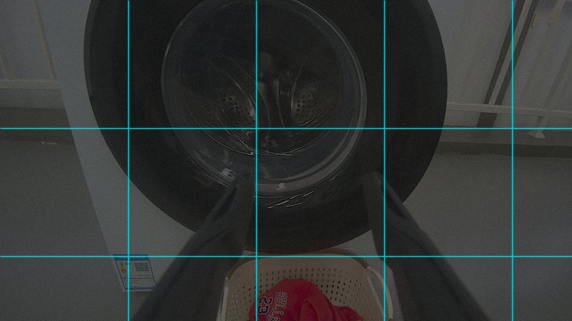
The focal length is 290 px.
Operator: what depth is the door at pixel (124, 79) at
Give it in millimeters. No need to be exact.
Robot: Seen from the camera, the door at pixel (124, 79) lies at a depth of 392 millimeters.
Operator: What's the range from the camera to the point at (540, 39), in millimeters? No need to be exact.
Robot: The depth of the point at (540, 39) is 1347 millimeters.
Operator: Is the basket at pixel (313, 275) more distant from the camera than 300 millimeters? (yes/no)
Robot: Yes.
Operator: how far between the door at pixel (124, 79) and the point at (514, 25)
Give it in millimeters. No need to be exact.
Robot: distance from the door at pixel (124, 79) to the point at (514, 25) is roughly 1754 millimeters
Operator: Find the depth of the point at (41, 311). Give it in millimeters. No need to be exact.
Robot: From the look of it, the point at (41, 311) is 618 millimeters from the camera.
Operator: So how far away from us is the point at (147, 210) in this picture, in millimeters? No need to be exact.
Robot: From the viewpoint of this photo, the point at (147, 210) is 543 millimeters away.
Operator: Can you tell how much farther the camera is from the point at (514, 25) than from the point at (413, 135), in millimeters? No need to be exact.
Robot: The distance from the camera to the point at (514, 25) exceeds that to the point at (413, 135) by 912 millimeters.
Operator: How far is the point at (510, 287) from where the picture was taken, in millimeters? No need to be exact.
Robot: The z-distance from the camera to the point at (510, 287) is 701 millimeters.
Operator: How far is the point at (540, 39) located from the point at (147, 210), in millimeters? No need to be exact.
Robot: From the point at (540, 39) to the point at (147, 210) it is 1945 millimeters.
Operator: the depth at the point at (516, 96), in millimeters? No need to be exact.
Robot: From the viewpoint of this photo, the point at (516, 96) is 1527 millimeters away.
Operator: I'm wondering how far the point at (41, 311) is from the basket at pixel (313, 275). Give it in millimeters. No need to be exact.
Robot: The vector from the basket at pixel (313, 275) to the point at (41, 311) has a length of 560 millimeters.
